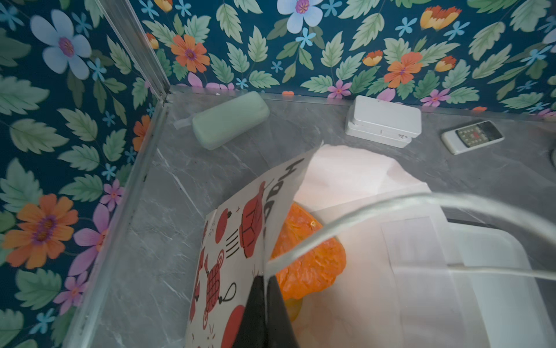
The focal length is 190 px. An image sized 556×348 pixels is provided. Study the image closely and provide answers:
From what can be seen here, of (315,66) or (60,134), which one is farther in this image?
(315,66)

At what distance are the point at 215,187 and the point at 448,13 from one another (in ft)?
1.736

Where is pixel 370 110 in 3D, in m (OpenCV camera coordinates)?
(0.225, -0.133, 0.419)

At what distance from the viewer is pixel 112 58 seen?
396 mm

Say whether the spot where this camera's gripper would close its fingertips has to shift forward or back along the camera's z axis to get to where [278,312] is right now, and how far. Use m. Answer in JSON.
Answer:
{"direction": "back", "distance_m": 0.024}

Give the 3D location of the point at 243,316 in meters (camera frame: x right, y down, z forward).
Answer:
(-0.008, 0.047, 0.069)

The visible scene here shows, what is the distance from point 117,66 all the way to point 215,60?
203 mm

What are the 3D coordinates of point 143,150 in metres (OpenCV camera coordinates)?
(-0.309, -0.060, 0.487)

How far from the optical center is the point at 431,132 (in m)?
0.466

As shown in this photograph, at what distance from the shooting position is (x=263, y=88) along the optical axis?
0.516 m

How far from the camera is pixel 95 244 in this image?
393 millimetres

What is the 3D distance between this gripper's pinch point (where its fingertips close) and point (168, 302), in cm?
32.3

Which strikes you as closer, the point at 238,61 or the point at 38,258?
the point at 38,258

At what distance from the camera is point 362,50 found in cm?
41.6

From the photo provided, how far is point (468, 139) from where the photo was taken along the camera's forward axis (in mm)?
440

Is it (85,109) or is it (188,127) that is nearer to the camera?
(85,109)

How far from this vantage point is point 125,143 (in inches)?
17.69

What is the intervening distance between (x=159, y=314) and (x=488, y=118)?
832mm

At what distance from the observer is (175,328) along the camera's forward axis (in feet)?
1.035

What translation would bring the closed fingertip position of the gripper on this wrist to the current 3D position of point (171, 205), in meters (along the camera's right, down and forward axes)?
(-0.191, 0.003, 0.296)

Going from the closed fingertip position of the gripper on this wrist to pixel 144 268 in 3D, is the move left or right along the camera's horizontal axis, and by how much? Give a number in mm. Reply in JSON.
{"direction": "left", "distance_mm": 218}

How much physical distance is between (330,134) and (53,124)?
1.676 feet

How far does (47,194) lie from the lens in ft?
0.994

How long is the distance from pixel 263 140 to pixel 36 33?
1.242 feet

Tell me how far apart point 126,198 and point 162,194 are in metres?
0.093
